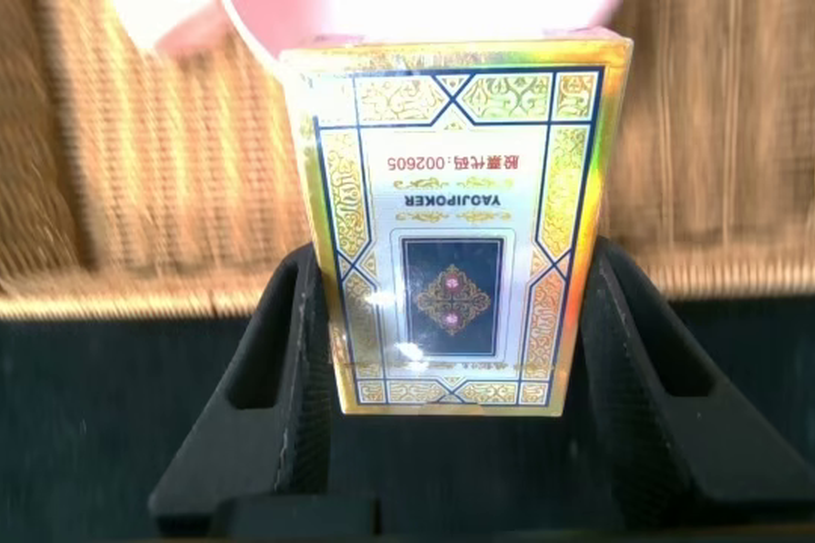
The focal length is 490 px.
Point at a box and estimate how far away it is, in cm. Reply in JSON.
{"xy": [453, 133], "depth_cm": 8.9}
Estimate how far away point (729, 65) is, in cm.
21.0
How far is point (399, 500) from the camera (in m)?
0.272
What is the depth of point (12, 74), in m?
0.244
